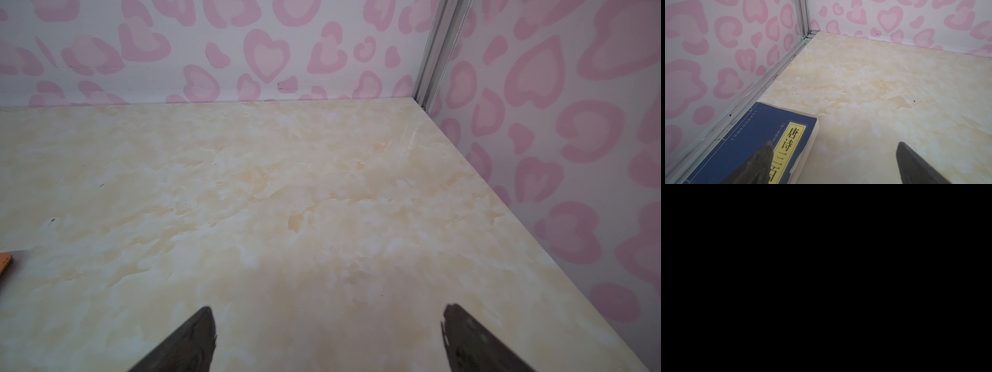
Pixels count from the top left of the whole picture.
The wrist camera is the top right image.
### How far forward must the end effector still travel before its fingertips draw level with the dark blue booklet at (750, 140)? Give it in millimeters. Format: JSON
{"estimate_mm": 65}

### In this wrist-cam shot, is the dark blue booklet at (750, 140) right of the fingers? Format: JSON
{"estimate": false}

